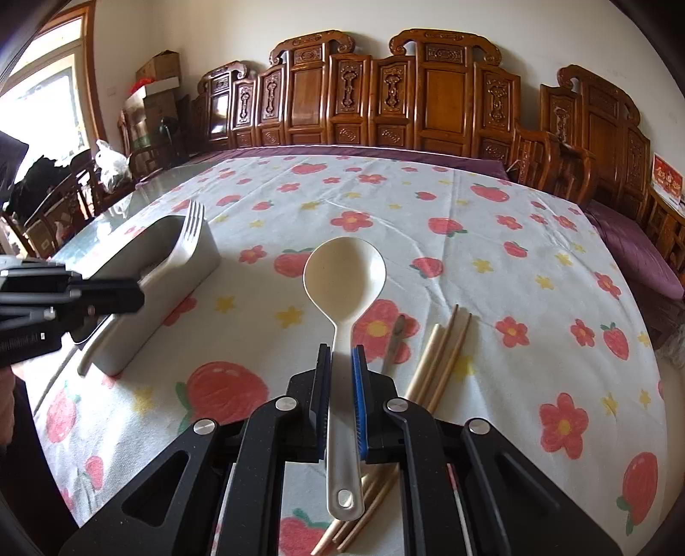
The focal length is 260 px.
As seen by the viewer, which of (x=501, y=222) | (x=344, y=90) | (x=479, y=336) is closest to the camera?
(x=479, y=336)

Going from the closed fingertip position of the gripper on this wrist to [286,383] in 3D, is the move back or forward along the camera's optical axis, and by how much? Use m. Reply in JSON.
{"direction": "forward", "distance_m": 0.053}

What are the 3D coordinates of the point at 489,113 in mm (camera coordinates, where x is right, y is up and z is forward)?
(645, 764, 825)

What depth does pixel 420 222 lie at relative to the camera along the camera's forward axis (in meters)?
0.337

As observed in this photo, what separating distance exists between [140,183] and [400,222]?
1726 millimetres

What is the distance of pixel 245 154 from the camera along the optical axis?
1.227 meters

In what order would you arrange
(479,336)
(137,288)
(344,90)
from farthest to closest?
(344,90) > (479,336) > (137,288)

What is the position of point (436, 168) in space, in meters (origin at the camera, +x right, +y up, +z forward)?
(0.212, 0.266, 0.513)

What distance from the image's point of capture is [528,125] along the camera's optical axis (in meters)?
0.777

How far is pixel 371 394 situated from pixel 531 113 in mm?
1351

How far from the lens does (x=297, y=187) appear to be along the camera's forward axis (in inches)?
17.97

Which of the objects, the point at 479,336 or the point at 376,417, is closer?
the point at 376,417

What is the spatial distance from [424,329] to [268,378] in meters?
0.130

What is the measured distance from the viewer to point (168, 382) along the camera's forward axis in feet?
0.592

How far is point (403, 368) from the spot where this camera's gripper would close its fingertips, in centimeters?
7.6

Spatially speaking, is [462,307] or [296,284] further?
[296,284]

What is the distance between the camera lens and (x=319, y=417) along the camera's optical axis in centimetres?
7.6

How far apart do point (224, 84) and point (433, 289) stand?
1900mm

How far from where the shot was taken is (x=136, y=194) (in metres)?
0.674

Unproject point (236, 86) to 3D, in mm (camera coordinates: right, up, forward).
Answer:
(-677, 1305, 1228)

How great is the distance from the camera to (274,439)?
0.207 feet

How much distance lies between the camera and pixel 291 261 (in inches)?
11.41

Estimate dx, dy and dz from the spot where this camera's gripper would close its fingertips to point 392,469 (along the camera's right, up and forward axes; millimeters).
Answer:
(30, -73, 1)

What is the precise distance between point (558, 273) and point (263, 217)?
41.9 cm

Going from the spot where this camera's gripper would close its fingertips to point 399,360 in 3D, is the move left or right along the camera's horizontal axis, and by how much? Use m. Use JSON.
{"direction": "right", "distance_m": 0.043}

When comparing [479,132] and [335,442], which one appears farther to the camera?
[479,132]

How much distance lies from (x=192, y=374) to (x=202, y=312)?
7.2 cm
